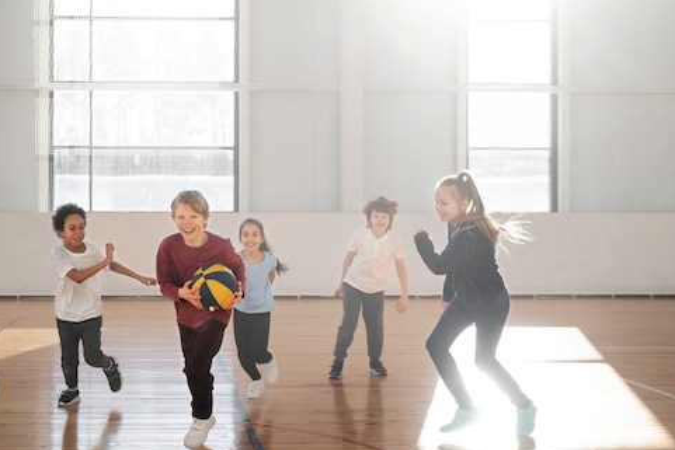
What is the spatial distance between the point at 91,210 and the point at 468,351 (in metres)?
8.20

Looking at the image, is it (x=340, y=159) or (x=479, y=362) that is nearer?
(x=479, y=362)

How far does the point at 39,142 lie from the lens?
53.2 feet

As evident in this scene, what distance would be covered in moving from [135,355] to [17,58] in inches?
333

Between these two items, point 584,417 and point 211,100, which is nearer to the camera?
point 584,417

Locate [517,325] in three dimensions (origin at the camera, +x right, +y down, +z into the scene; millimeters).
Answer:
(2081, 1172, 12276)

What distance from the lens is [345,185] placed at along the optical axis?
53.4 feet

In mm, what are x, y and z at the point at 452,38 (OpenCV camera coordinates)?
(1822, -2958, 16839)

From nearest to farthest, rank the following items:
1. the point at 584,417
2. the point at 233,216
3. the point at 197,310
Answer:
the point at 197,310 → the point at 584,417 → the point at 233,216

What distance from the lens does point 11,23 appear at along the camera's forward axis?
53.2 feet

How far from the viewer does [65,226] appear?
6.42 meters

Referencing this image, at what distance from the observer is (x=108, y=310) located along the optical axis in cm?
1418

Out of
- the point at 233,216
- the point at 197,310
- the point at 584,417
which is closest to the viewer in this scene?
the point at 197,310

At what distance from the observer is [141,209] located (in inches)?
647

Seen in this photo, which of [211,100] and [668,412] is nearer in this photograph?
[668,412]

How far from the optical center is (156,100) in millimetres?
16446

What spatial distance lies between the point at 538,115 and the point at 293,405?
37.0 feet

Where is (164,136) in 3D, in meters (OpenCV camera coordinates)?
(-2.70, -1.39, 16.44)

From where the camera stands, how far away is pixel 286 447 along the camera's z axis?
215 inches

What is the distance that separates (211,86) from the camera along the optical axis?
16404mm

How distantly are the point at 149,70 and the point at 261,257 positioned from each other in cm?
1003

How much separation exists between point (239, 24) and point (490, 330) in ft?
38.2

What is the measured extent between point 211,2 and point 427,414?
11386 millimetres
